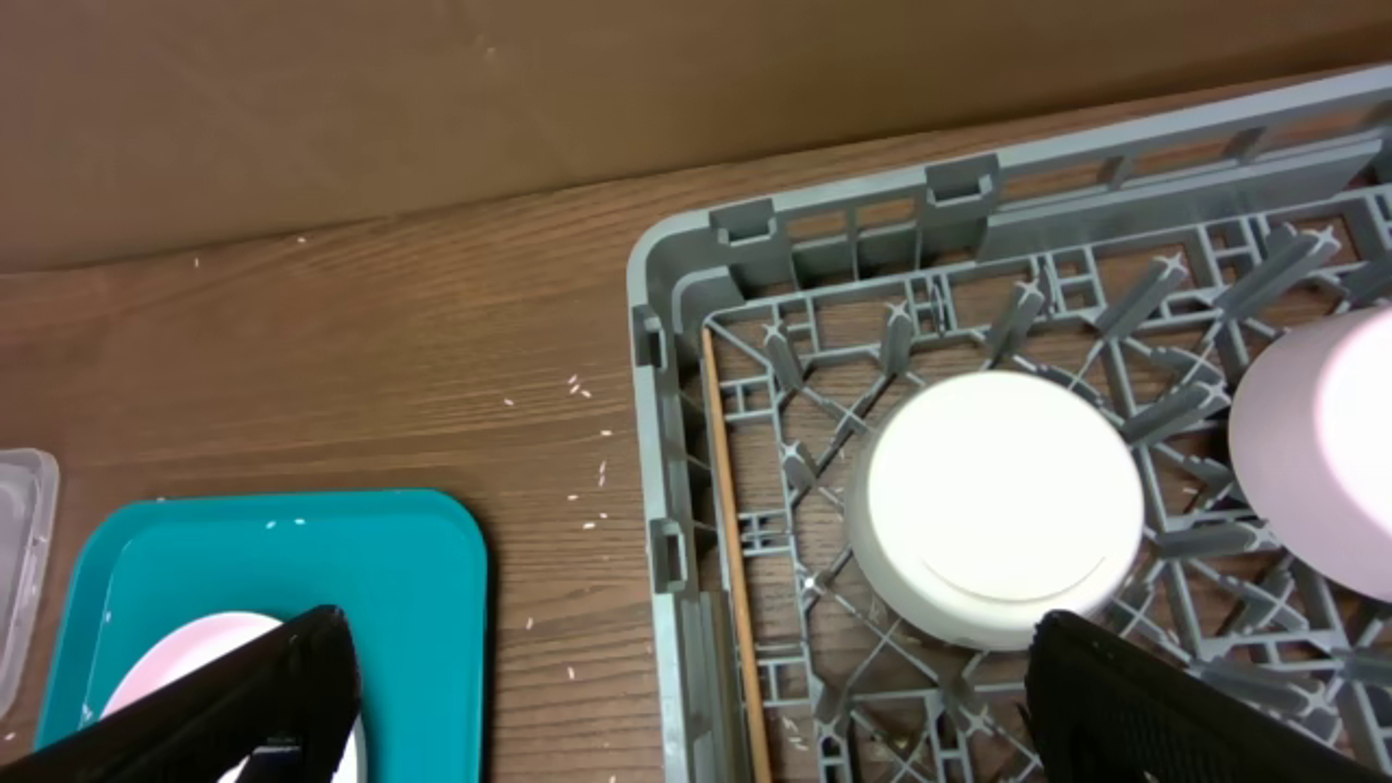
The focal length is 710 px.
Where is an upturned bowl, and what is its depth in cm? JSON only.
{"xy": [1001, 512], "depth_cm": 26.2}
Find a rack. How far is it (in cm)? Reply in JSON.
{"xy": [718, 240], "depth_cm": 33.3}
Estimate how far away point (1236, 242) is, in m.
0.343
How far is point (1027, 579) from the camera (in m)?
0.255
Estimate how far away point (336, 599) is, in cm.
42.5
